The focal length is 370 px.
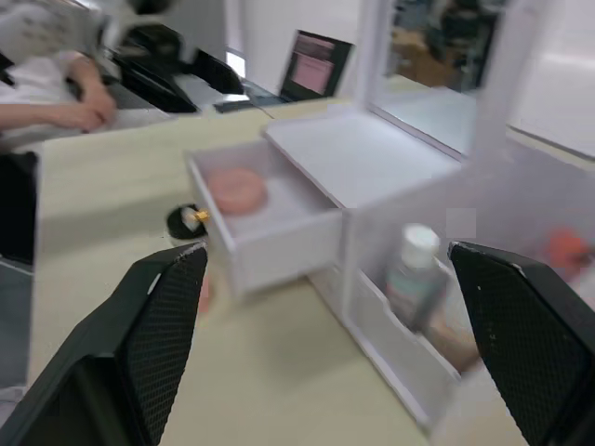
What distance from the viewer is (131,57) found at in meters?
0.300

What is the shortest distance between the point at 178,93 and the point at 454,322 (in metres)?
0.266

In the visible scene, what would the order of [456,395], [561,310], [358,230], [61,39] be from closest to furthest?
[561,310]
[456,395]
[358,230]
[61,39]

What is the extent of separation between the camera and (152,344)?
0.066m

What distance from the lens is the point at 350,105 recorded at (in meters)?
0.399

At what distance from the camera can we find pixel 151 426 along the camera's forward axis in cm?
6.5

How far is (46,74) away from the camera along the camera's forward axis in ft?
3.451

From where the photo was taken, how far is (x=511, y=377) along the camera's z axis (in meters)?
0.076

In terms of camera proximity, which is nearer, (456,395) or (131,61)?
(456,395)

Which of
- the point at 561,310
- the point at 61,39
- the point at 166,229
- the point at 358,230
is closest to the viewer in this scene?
the point at 561,310

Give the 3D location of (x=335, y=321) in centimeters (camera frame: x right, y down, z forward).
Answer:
(3.4, 9.0, 32.3)

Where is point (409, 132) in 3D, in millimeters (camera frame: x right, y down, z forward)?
(108, -85, 350)

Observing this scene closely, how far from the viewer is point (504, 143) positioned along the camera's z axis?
293 mm

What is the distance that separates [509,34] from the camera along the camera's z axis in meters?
0.233

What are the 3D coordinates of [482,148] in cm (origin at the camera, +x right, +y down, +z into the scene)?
(14.4, -5.6, 28.1)

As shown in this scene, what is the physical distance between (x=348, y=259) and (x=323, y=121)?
166 millimetres

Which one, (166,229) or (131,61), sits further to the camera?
(166,229)

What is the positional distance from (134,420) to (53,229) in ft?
1.427

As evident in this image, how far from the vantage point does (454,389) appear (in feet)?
0.693

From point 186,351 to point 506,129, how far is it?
29.3 centimetres

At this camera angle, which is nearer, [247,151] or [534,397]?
[534,397]

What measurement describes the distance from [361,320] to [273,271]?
0.288ft

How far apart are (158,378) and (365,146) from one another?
0.964ft
